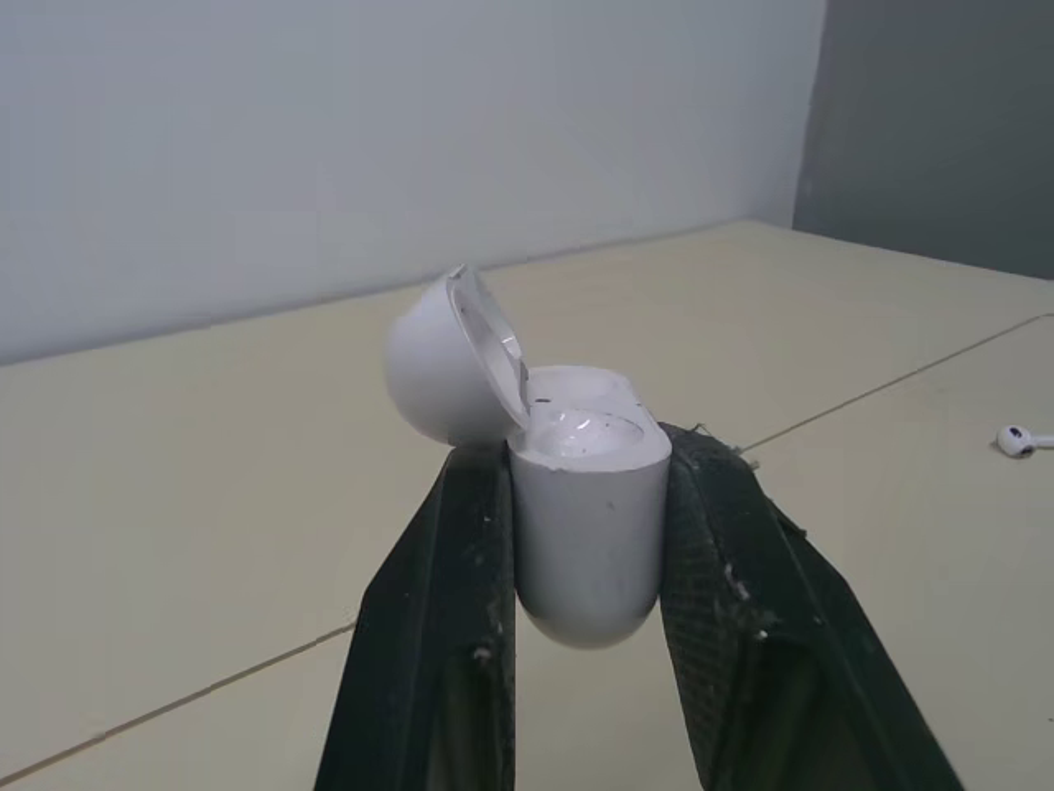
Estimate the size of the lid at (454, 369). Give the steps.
Physical size ≈ 2.0 cm
Edge pixels: (416, 304), (498, 441)
Size in pixels = √((498 − 416)² + (441 − 304)²) = 160 px
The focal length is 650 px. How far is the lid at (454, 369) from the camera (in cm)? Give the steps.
Distance from the camera = focal length × physical size / size in pixels = 650 × 2.0 / 160 = 8.1 cm
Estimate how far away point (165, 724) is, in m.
0.206
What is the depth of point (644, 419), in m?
0.086
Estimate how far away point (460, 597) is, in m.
0.062
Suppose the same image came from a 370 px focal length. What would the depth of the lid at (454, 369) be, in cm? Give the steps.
Distance from the camera = focal length × physical size / size in pixels = 370 × 2.0 / 160 = 4.6 cm
